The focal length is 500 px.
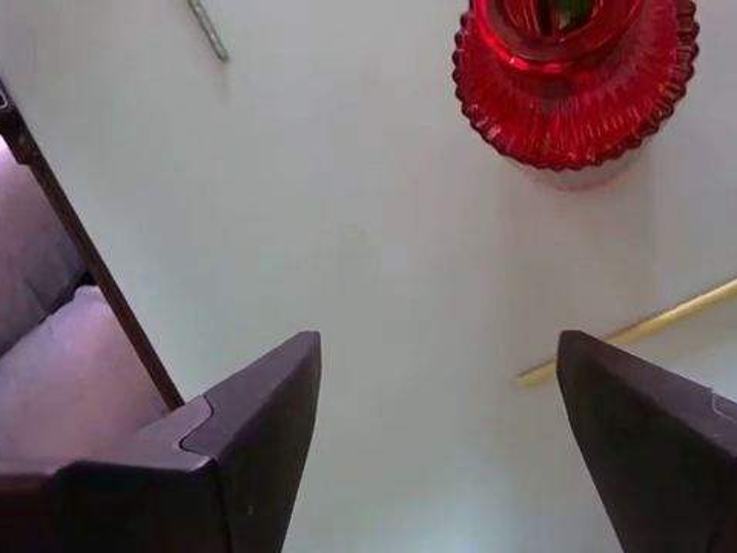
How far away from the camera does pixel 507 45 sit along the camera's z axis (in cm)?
9.0

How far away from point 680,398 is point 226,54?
26.5 cm

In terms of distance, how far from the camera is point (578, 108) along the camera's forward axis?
10.9 centimetres

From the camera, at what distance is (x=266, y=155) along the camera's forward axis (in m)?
0.262

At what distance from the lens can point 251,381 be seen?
80 mm

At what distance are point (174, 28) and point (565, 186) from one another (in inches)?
8.82

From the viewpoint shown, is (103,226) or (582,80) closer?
(582,80)

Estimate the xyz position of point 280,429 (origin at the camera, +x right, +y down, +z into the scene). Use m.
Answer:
(-0.013, 0.023, 0.078)

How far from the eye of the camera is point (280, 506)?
80 millimetres

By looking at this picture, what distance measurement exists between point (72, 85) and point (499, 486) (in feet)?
1.080

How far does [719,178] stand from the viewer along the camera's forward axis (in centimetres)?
18.2

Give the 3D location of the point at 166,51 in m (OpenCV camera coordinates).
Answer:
(-0.110, -0.124, 0.280)

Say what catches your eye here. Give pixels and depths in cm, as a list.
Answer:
- red vase (576, 77): 9.5 cm

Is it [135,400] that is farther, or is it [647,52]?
[135,400]

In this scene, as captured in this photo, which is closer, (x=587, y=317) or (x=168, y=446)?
(x=168, y=446)

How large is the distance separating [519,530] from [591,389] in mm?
172

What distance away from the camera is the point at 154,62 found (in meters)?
0.284

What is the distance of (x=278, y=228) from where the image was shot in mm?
263
